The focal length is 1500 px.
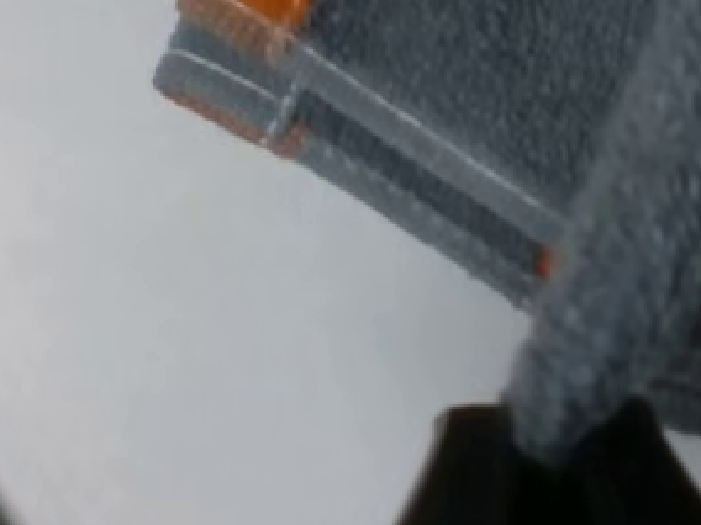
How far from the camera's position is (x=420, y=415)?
0.813ft

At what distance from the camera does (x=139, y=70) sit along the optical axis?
24.3cm

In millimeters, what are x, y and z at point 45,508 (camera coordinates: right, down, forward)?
(-49, 40, 254)

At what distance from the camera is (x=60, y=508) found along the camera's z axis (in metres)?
0.253

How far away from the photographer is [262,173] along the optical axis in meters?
0.244

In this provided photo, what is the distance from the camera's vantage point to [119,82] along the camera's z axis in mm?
244

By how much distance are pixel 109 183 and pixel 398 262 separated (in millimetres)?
48

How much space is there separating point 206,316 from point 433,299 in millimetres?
37

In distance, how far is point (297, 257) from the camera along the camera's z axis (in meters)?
0.245

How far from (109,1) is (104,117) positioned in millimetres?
19

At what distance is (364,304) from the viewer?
246 mm

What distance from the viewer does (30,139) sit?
246 millimetres

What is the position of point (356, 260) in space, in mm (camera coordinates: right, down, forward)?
(1, 0, 245)

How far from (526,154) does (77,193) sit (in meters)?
0.073

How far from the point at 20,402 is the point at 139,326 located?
0.023 meters

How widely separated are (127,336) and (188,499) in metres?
0.028

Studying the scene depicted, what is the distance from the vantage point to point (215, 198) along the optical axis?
245 mm

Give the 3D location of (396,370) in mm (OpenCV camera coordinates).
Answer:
(7, 18, 247)
